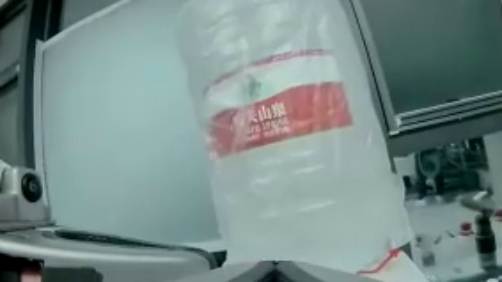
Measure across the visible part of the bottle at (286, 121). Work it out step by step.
True size ≈ 21.4 cm
Endpoints: (206, 139), (371, 104)
Apparent size = √((371 - 206)² + (139 - 104)²) = 169 px
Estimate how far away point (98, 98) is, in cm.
115.3
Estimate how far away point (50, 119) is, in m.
1.21
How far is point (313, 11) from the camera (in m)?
0.32
